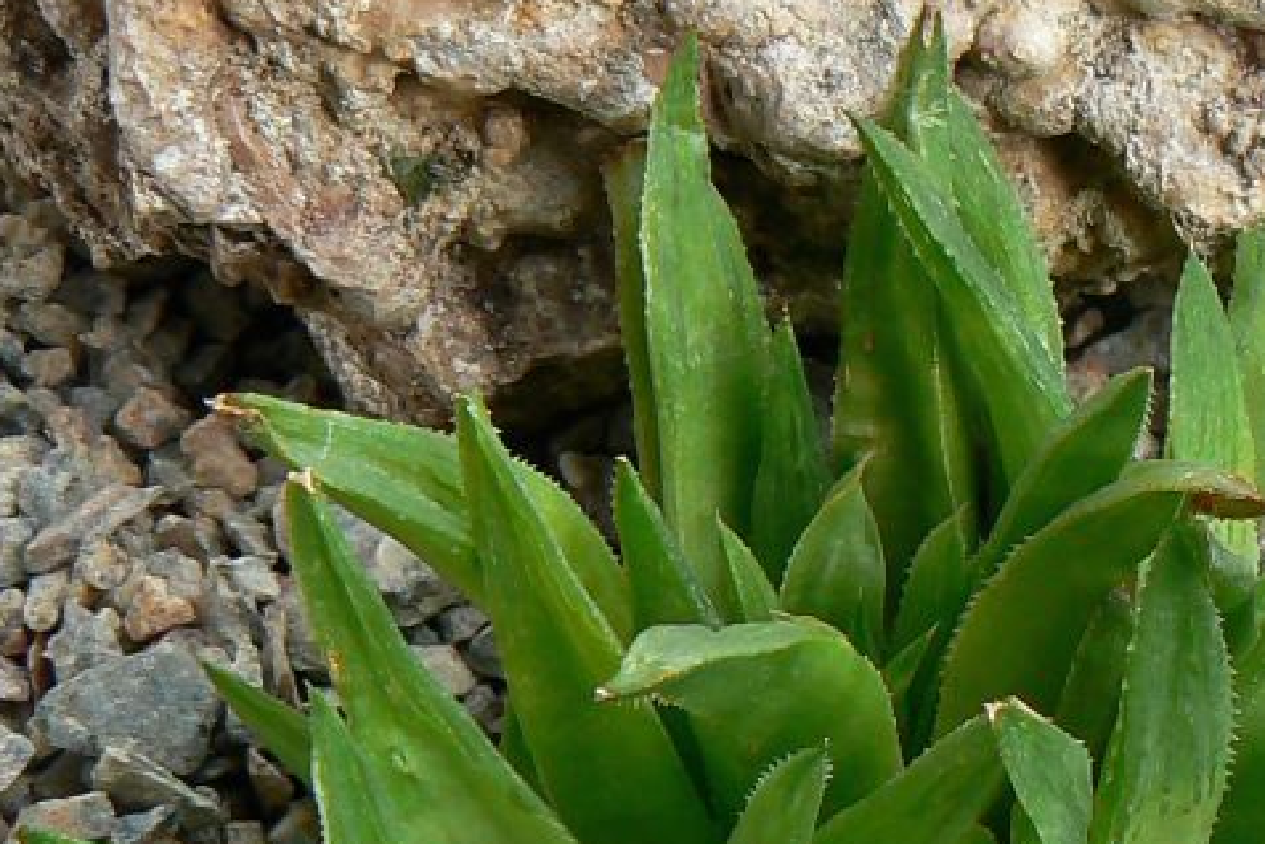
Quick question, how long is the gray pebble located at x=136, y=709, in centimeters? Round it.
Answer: Looks like 2 cm.
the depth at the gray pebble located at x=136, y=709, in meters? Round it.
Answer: Depth: 0.36 m.
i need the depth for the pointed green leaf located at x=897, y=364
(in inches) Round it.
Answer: 13 in.
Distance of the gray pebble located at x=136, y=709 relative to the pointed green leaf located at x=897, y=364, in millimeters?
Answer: About 91 mm apart.
